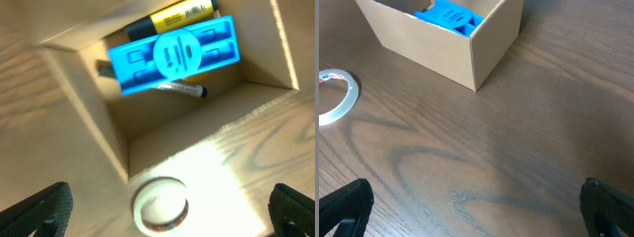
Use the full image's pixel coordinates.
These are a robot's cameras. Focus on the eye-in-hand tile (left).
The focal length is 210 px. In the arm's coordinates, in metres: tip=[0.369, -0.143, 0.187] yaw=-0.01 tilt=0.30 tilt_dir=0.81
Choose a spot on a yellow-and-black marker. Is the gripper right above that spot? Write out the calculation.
Yellow-and-black marker: pixel (174, 13)
Where the gripper would land: (137, 109)
Error right in the picture ~ 0.044 m
Error up in the picture ~ 0.115 m
Picture right, in the arm's axes = (cos(yaw), sin(yaw)) = (cos(-0.01), sin(-0.01)) = (1.000, -0.010)
Picture up, in the arm's axes = (-sin(yaw), cos(yaw)) = (0.010, 1.000)
Move = error right * picture right + error up * picture up = 0.044 * (1.000, -0.010) + 0.115 * (0.010, 1.000) = (0.045, 0.115) m
New position = tip + move = (0.369, -0.143) + (0.045, 0.115) = (0.414, -0.028) m
Distance to move = sqrt(0.045**2 + 0.115**2) = 0.123 m
Lined up (within 0.02 m)? 0.123 >= 0.02, so no
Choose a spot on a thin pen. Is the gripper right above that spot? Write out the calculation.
Thin pen: pixel (181, 88)
Where the gripper would land: (137, 109)
Error right in the picture ~ 0.054 m
Error up in the picture ~ 0.030 m
Picture right, in the arm's axes = (cos(yaw), sin(yaw)) = (cos(-0.01), sin(-0.01)) = (1.000, -0.010)
Picture up, in the arm's axes = (-sin(yaw), cos(yaw)) = (0.010, 1.000)
Move = error right * picture right + error up * picture up = 0.054 * (1.000, -0.010) + 0.030 * (0.010, 1.000) = (0.054, 0.029) m
New position = tip + move = (0.369, -0.143) + (0.054, 0.029) = (0.423, -0.114) m
Distance to move = sqrt(0.054**2 + 0.029**2) = 0.061 m
Lined up (within 0.02 m)? 0.061 >= 0.02, so no
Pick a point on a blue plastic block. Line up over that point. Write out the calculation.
Blue plastic block: pixel (175, 54)
Where the gripper would land: (137, 109)
Error right in the picture ~ 0.039 m
Error up in the picture ~ 0.069 m
Picture right, in the arm's axes = (cos(yaw), sin(yaw)) = (cos(-0.01), sin(-0.01)) = (1.000, -0.010)
Picture up, in the arm's axes = (-sin(yaw), cos(yaw)) = (0.010, 1.000)
Move = error right * picture right + error up * picture up = 0.039 * (1.000, -0.010) + 0.069 * (0.010, 1.000) = (0.040, 0.069) m
New position = tip + move = (0.369, -0.143) + (0.040, 0.069) = (0.409, -0.074) m
Distance to move = sqrt(0.040**2 + 0.069**2) = 0.080 m
Already lined up (within 0.02 m)? 0.080 >= 0.02, so no
